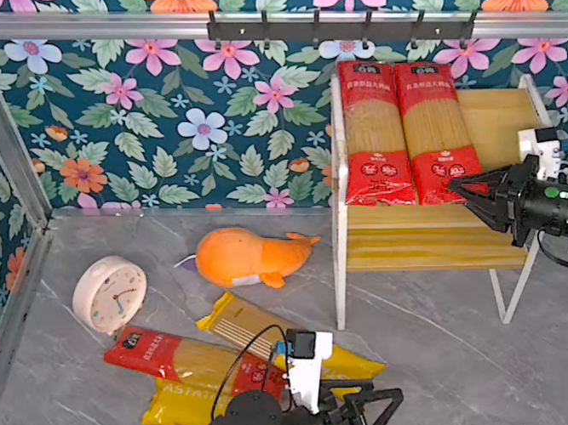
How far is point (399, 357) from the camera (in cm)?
102.8
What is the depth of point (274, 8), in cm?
94.4
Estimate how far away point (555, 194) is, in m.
0.696
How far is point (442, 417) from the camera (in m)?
0.966
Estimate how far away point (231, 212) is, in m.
1.260
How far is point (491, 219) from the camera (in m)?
0.746
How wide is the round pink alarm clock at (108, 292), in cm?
13.9
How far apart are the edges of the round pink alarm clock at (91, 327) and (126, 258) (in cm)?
12.5
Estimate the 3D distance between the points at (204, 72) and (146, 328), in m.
0.442
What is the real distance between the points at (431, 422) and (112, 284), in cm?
55.1
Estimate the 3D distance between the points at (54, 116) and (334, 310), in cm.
60.2
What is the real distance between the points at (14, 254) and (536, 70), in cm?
100.3
